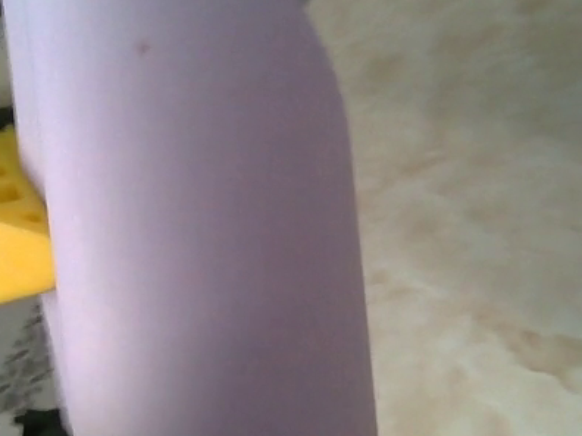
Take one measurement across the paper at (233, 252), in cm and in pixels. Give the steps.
Real size ≈ 4.2 cm
Edge pixels: (58, 274), (357, 237)
Size in the image = √((357 − 58)² + (274 − 237)²) = 301 px
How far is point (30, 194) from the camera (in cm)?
16.9
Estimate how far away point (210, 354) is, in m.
0.072
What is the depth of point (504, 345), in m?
0.342
